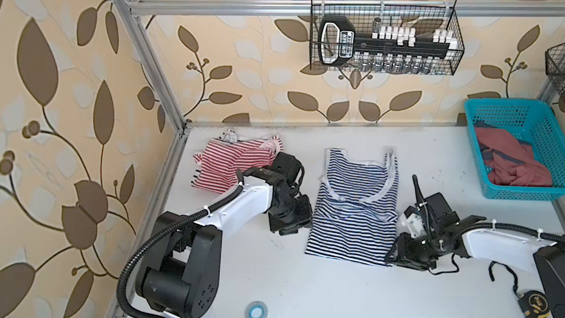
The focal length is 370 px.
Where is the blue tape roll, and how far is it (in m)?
(256, 312), 0.851 m
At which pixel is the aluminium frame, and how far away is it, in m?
(137, 8), 0.929 m
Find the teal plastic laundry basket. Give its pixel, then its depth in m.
(523, 151), 1.131 m
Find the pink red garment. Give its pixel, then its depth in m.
(532, 172), 1.025 m
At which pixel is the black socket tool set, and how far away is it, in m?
(388, 50), 0.854 m
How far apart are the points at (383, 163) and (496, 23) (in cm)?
48.9
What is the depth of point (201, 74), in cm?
111.5
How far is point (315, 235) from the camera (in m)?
0.951
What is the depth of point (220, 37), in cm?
101.1
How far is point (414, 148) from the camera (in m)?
1.202
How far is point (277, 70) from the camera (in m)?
1.097
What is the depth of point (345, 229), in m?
0.970
